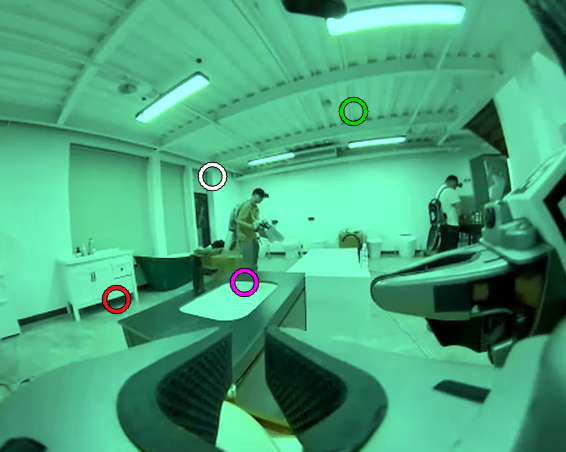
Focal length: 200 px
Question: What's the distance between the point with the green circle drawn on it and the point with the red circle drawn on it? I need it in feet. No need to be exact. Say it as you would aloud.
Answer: sixteen feet

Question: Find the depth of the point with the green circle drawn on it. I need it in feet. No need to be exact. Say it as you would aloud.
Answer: ten feet

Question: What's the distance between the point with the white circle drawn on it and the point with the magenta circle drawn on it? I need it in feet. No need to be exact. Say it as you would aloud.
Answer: fourteen feet

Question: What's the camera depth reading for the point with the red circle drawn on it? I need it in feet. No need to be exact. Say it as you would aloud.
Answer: seven feet

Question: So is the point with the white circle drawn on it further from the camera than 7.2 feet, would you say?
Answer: yes

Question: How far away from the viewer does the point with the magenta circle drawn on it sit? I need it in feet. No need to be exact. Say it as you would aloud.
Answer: three feet

